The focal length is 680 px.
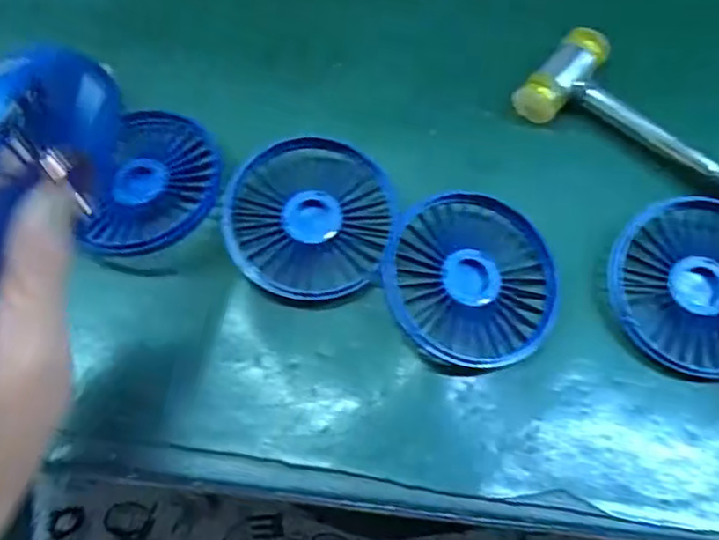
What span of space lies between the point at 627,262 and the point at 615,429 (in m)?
0.083

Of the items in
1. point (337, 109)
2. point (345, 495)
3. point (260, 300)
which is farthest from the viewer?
point (337, 109)

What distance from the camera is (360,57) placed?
40.0cm

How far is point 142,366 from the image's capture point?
1.123 ft

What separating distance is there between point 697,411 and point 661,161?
135mm

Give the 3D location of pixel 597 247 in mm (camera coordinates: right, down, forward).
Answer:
(125, -12, 357)

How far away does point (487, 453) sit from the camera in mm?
316

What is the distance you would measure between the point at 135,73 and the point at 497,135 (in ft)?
0.697

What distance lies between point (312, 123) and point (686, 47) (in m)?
0.231

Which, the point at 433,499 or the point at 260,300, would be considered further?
the point at 260,300

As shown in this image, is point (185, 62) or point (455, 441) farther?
point (185, 62)

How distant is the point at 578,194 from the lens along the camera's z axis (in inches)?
14.65

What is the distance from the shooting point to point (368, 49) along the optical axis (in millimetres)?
402

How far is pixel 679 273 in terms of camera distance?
340mm

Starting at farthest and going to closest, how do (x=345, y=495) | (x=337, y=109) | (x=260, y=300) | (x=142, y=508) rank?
(x=142, y=508)
(x=337, y=109)
(x=260, y=300)
(x=345, y=495)

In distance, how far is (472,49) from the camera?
40.1cm

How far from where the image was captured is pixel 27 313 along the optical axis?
0.737 feet

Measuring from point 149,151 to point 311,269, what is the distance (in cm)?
11.1

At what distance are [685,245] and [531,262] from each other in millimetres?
77

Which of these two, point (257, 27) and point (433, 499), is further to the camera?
point (257, 27)

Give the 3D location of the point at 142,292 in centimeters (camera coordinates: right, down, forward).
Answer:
(-11.0, 1.2, 34.1)

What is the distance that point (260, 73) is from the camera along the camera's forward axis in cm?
39.4

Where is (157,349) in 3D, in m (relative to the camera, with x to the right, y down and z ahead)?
(-0.103, 0.040, 0.345)
